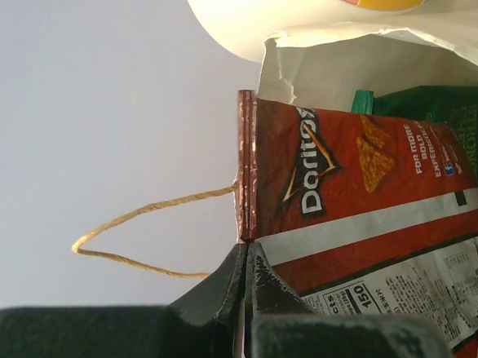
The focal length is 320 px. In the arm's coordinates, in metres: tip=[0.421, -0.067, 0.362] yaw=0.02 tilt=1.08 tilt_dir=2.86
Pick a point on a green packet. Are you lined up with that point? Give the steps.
Green packet: at (461, 108)
Going straight down, the gripper lands at: (292, 235)
Offset right in the image: about -0.052 m (measured in the arm's xy plane; from this camera angle, the point appears right of the landing spot)
Offset up in the image: about 0.022 m
Image right, in the arm's axes = (cos(yaw), sin(yaw)) = (cos(0.02), sin(0.02)) = (1.000, 0.020)
Image up, in the arm's axes = (-sin(yaw), cos(yaw)) = (-0.020, 1.000)
Move = offset right * image right + offset up * image up = -0.052 * (1.000, 0.020) + 0.022 * (-0.020, 1.000) = (-0.052, 0.021) m
New position = tip + move = (0.421, -0.067) + (-0.052, 0.021) = (0.369, -0.046) m
Length of the move = sqrt((-0.052)^2 + 0.021^2) = 0.056 m
Lined up (within 0.02 m)? 0.056 >= 0.02, so no
